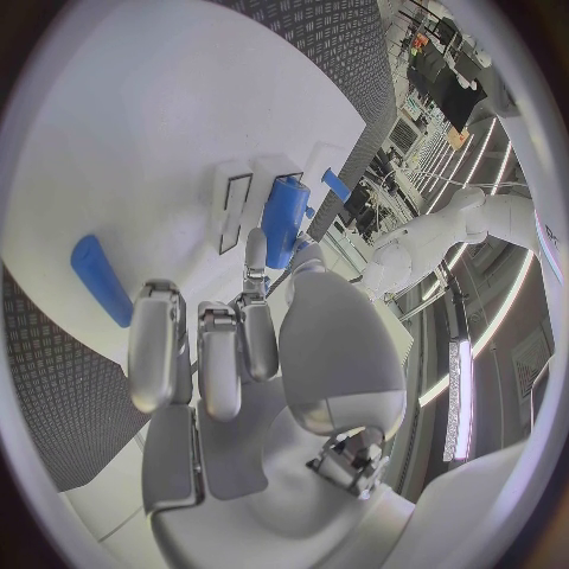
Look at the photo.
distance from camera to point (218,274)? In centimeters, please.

~16 centimeters.

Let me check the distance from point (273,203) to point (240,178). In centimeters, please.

~3 centimeters.

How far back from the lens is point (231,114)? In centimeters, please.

~6 centimeters.

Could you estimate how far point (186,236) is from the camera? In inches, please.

~4 inches.

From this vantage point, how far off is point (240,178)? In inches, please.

~3 inches.

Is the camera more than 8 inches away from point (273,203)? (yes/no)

No.

